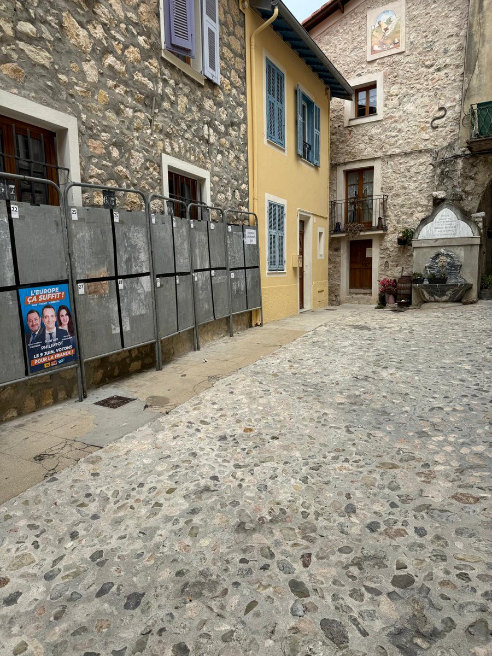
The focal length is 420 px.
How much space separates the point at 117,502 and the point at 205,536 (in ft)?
2.00

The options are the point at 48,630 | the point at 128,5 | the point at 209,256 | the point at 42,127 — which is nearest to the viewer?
the point at 48,630

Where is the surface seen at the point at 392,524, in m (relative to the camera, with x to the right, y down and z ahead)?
(0.73, 0.98, 2.07)

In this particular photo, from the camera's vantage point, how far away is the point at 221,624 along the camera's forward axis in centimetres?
153

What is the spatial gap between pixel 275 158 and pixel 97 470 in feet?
26.2

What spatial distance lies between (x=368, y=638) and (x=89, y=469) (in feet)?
6.27

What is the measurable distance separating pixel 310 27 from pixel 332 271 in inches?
321

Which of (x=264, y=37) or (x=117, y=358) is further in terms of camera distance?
(x=264, y=37)

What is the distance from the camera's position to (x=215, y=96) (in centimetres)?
684

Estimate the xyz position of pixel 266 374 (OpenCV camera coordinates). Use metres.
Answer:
(0.24, 0.54, 4.82)

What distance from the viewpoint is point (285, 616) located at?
1.55m

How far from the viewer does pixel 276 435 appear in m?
3.17

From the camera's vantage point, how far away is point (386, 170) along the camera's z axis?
524 inches

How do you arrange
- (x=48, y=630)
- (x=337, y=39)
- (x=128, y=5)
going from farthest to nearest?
(x=337, y=39) → (x=128, y=5) → (x=48, y=630)

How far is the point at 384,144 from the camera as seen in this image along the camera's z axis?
43.4 feet

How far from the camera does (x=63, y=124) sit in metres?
4.06

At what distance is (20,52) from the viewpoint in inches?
145

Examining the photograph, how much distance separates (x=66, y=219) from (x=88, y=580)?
2923 mm

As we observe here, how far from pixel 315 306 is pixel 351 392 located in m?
8.16

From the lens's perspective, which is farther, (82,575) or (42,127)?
(42,127)

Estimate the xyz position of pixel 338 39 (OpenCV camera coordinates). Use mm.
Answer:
(3023, -9463, 13625)

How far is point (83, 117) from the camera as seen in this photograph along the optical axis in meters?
4.32
